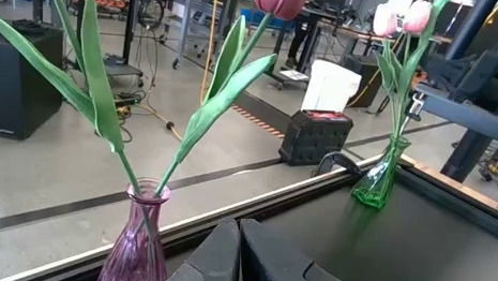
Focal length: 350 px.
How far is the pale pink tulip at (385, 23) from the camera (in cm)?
54.2
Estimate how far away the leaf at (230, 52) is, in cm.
25.3
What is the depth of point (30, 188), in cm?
174.9
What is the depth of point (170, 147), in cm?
246.6
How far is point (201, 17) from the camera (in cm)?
446.5
